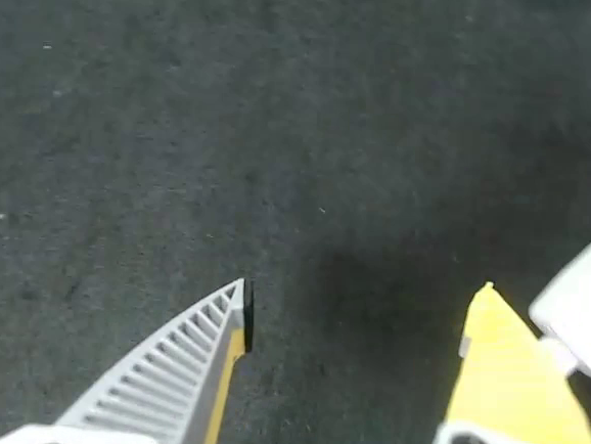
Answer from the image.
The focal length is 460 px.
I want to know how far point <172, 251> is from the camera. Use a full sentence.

Point <172, 251> lies at roughly 6.4 inches from the camera.

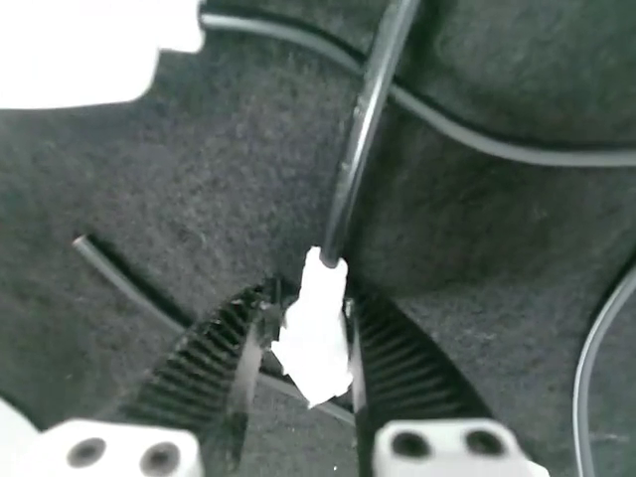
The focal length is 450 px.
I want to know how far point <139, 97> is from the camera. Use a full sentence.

Point <139, 97> lies at roughly 3.7 inches from the camera.

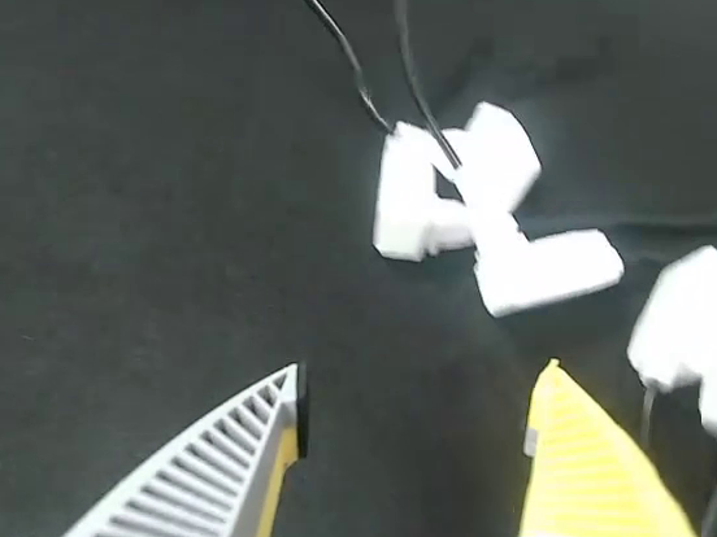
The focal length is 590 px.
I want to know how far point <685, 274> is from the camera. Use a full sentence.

Point <685, 274> lies at roughly 9.5 inches from the camera.

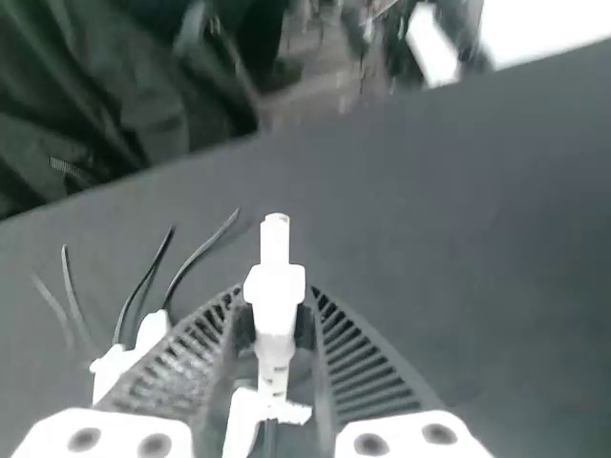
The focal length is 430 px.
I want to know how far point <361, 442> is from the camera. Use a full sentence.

Point <361, 442> lies at roughly 2.9 inches from the camera.

